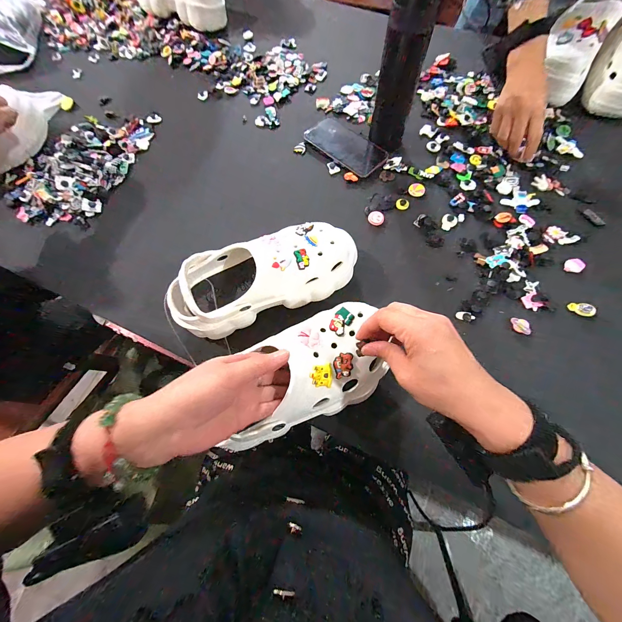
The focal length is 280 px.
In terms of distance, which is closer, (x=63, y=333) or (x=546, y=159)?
(x=546, y=159)

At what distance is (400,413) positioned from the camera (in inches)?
21.59

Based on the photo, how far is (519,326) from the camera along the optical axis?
0.400 meters

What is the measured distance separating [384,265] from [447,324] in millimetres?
220

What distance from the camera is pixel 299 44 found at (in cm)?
66.8

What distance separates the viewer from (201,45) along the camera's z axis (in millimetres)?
675

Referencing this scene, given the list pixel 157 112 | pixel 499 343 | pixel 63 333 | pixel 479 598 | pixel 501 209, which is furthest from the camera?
pixel 479 598

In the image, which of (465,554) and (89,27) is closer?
(89,27)

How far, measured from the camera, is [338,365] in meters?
0.320

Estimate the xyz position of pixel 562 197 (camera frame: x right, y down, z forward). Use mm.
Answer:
(444, -200, 490)

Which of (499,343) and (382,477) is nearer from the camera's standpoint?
(499,343)

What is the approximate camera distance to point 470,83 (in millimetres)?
587

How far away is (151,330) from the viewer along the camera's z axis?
1.651 ft

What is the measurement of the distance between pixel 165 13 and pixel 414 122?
2.276 ft

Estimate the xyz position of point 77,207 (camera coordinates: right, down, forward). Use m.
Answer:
(-0.420, -0.187, 0.499)

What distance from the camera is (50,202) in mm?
498

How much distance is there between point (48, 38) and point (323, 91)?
72.1 cm

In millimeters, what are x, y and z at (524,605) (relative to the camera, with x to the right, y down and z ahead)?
(640, 881, 829)

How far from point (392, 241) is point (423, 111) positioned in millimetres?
328

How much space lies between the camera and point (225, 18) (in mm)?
690

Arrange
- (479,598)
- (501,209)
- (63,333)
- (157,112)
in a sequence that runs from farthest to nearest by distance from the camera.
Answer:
(479,598) > (63,333) > (157,112) > (501,209)

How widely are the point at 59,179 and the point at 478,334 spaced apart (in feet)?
2.481

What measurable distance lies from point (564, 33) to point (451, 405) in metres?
0.773
